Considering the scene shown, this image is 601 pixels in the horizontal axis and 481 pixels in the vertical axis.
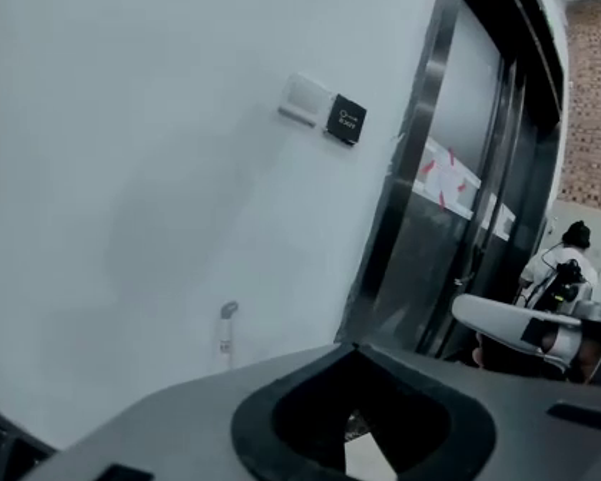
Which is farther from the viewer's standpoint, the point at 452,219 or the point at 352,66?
the point at 452,219

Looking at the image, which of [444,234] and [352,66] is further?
[444,234]

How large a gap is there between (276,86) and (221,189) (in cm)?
22.6

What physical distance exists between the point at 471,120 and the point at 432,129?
374mm

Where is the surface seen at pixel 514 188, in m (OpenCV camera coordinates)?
(1.749, -0.471, 1.228)

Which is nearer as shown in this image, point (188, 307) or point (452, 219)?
point (188, 307)

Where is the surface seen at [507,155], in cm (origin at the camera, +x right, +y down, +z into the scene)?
(136.7, -61.7, 99.4)

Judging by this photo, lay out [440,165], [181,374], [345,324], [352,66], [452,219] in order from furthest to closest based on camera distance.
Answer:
[452,219]
[440,165]
[345,324]
[181,374]
[352,66]

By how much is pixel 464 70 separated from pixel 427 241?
3.048 feet

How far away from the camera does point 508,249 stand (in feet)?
5.117

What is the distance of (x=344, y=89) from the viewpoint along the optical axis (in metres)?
0.424

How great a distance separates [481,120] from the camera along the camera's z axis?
872 millimetres

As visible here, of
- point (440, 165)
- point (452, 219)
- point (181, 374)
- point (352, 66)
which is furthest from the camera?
point (452, 219)

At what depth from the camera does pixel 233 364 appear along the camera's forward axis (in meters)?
0.519

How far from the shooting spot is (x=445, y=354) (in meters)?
1.416

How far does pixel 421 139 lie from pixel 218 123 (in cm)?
48.4

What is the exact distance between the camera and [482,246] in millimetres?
1126

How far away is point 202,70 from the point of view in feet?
1.085

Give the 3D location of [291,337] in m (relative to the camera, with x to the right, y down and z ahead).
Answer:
(-0.032, 0.259, 0.561)

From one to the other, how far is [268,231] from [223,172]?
0.477 ft

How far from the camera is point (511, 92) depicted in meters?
0.803

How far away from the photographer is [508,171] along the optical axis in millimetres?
1006

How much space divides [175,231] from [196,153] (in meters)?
0.145
